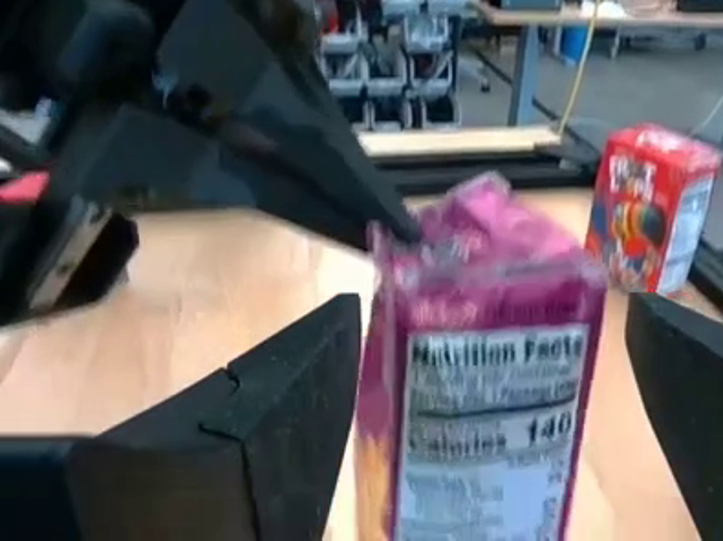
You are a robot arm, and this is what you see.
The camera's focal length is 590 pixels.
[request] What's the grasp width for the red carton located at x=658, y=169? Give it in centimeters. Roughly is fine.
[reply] Approx. 8 cm.
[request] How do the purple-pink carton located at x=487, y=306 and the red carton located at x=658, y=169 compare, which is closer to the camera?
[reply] The purple-pink carton.
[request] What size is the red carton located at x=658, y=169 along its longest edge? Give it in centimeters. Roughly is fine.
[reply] Approx. 12 cm.
